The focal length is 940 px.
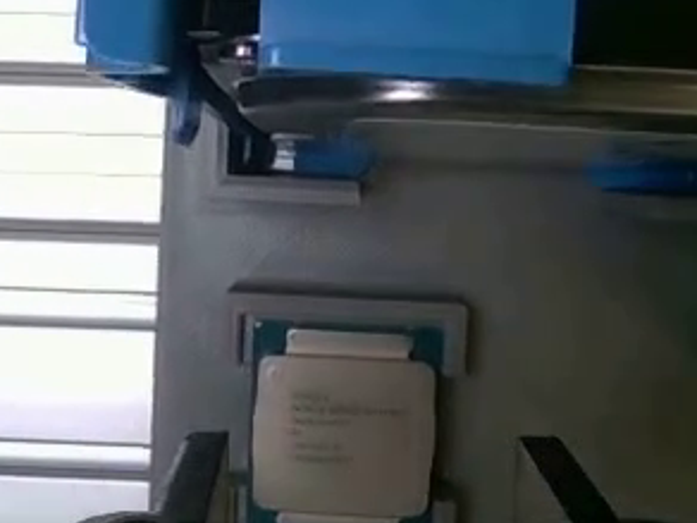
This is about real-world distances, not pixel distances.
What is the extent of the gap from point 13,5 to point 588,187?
0.497 feet

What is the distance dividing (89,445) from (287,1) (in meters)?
0.19

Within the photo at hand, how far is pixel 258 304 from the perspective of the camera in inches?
8.85

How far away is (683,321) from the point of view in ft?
0.78

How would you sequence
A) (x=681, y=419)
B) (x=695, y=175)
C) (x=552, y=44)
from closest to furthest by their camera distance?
(x=552, y=44) → (x=695, y=175) → (x=681, y=419)

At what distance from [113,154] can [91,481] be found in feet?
0.28

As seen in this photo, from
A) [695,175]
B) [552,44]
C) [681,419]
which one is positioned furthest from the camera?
[681,419]

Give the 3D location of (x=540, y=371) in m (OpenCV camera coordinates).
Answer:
(0.047, 0.027, 0.237)

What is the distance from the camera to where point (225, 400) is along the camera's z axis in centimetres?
23.5

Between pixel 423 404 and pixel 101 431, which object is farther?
pixel 101 431

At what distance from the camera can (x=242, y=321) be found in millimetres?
225

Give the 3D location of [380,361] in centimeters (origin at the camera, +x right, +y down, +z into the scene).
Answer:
(0.7, 2.3, 22.3)

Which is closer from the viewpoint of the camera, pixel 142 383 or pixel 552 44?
pixel 552 44

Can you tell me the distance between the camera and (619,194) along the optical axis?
230 millimetres

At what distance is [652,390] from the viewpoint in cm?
23.8

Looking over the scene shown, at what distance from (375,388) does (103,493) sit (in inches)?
3.13

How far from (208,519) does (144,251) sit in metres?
0.13

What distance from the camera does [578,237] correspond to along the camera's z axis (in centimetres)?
23.4

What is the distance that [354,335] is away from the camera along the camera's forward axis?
0.22 meters

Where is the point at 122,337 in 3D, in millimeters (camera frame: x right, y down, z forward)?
(-58, 20, 241)

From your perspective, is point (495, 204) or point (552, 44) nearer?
point (552, 44)

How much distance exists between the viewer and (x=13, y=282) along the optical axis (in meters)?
0.24
